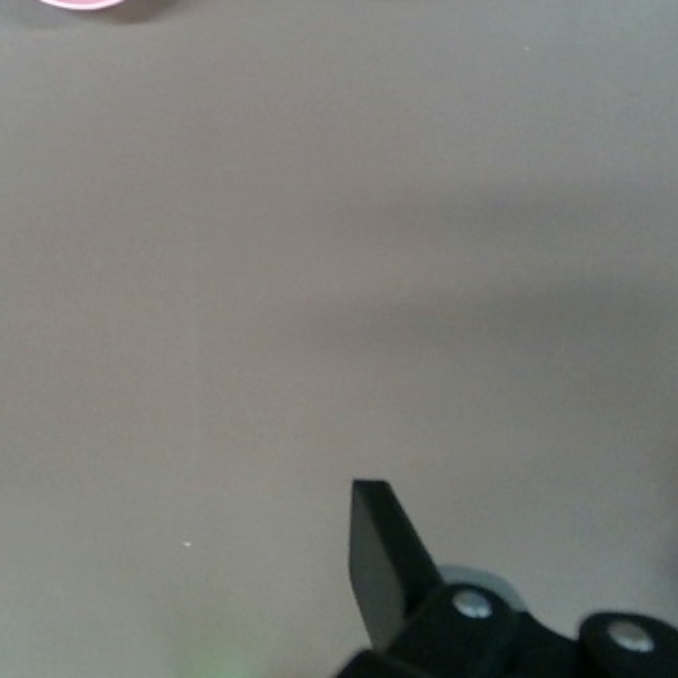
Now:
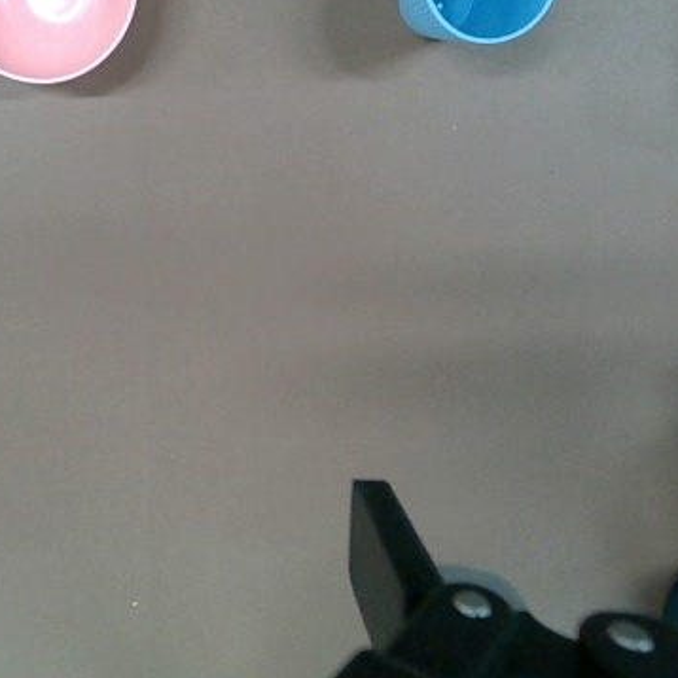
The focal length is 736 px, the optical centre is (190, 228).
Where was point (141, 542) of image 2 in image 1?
[193, 484]
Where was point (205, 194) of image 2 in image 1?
[257, 125]
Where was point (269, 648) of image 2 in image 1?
[324, 586]
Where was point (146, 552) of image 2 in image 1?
[199, 493]
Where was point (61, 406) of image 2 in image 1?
[110, 348]
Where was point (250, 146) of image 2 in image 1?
[306, 73]
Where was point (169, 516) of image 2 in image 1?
[222, 457]
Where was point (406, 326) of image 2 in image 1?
[469, 262]
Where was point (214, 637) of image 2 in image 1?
[268, 575]
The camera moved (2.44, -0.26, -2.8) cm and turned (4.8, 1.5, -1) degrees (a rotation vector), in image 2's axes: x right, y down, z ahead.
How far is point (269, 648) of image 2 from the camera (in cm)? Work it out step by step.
In image 1: (324, 586)
Lens distortion: small
Corrected for the turn = (324, 586) rotated by (-4.8, -1.5, 1) degrees = (303, 666)
Disparity in x = 303 - 269 = 34 px
Pixels from centre = 303 - 190 = 113 px
Depth = (focal length * move right - pixels from centre * move ahead) / disparity = (736 * 2.44 - 113 * (-2.8)) / 34 = (1795.84 - (-316.4)) / 34 = 2112.24 / 34 = 62.1 cm
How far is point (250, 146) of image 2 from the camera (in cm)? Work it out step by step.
In image 1: (306, 73)
Lens distortion: small
Corrected for the turn = (306, 73) rotated by (-4.8, -1.5, 1) degrees = (287, 139)
Disparity in x = 287 - 250 = 37 px
Pixels from centre = 287 - 190 = 97 px
Depth = (focal length * move right - pixels from centre * move ahead) / disparity = (736 * 2.44 - 97 * (-2.8)) / 37 = (1795.84 - (-271.6)) / 37 = 2067.44 / 37 = 55.9 cm
